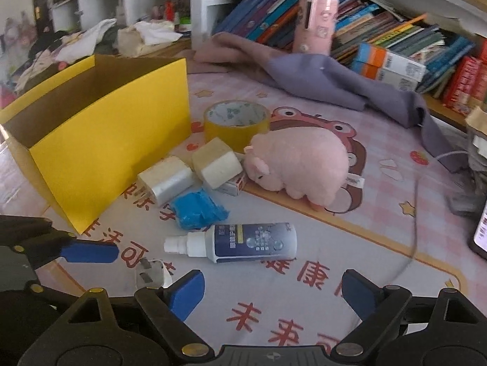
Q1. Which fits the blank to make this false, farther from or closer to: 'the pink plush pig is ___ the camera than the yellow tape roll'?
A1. farther from

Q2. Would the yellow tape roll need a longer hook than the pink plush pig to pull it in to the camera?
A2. yes

